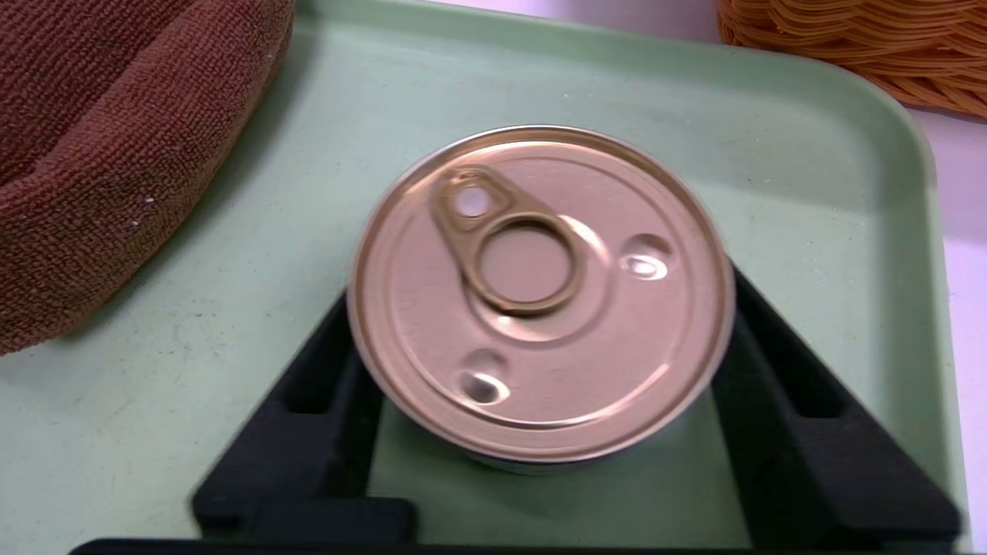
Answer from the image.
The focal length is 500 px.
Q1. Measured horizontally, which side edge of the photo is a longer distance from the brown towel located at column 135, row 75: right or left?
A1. right

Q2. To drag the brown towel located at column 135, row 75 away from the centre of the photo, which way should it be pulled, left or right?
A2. left

